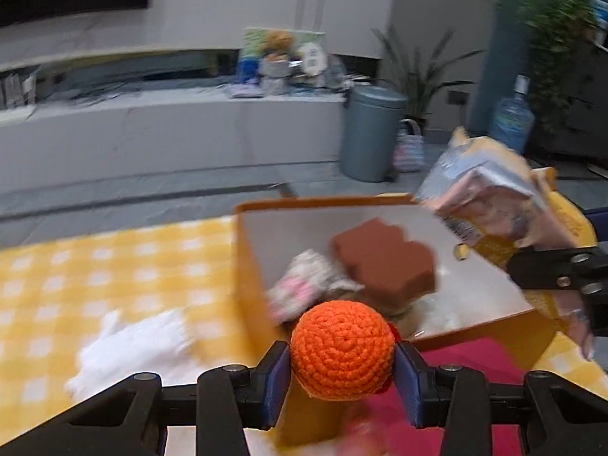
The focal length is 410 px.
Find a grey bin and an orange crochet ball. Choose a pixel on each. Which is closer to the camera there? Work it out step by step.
Grey bin: pixel (376, 109), depth ≈ 159.9 cm
Orange crochet ball: pixel (340, 341), depth ≈ 13.5 cm
Compare the depths: 13.5 < 159.9
Answer: orange crochet ball
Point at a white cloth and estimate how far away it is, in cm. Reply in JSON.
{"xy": [154, 344], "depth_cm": 32.6}
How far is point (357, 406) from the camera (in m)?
0.278
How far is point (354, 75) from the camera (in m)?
1.902
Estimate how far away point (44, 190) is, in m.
1.327
